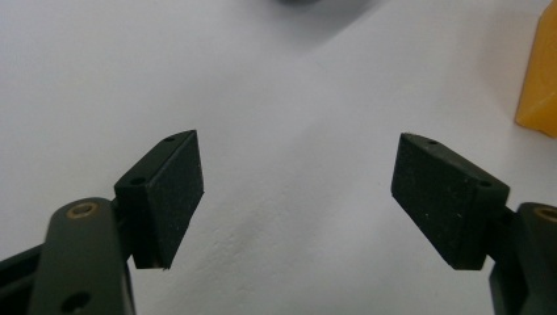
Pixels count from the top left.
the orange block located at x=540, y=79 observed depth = 17.6 cm
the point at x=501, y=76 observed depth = 19.6 cm
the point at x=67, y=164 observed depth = 17.3 cm
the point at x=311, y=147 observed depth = 17.8 cm
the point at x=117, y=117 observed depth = 18.6 cm
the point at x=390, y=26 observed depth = 21.2 cm
